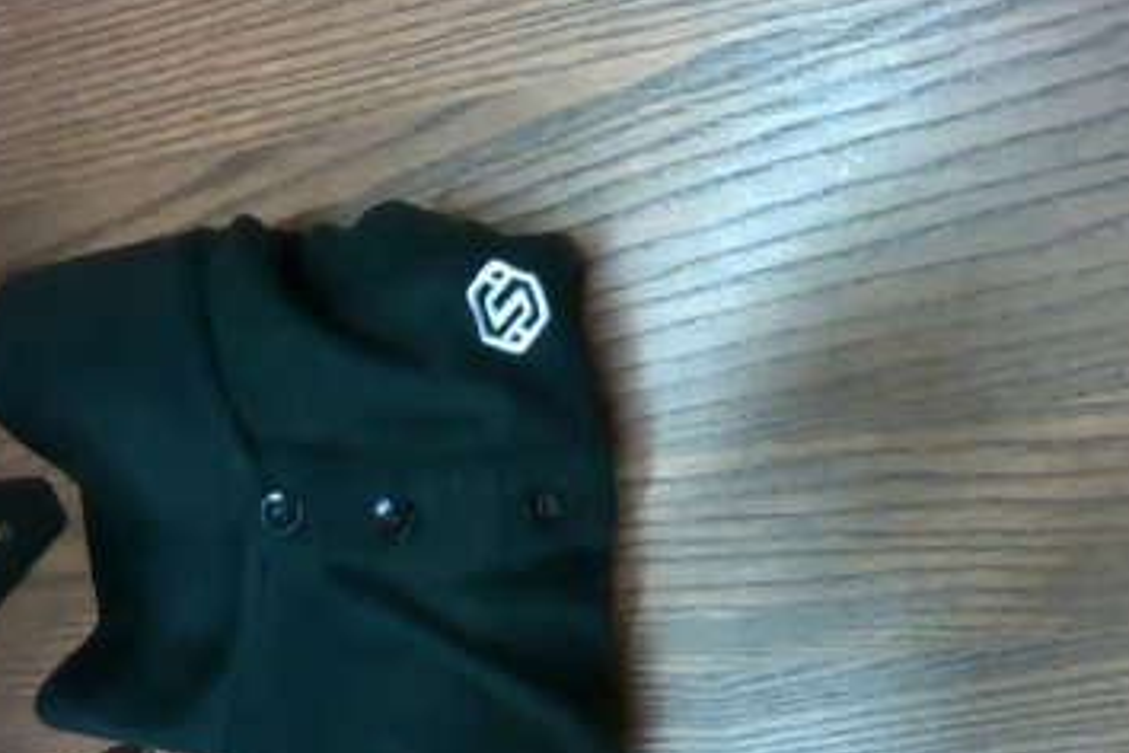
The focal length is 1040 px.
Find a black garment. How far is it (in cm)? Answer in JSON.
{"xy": [304, 400], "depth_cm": 29.9}
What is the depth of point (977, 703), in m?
0.324
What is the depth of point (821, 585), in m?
0.326
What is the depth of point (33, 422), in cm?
31.1
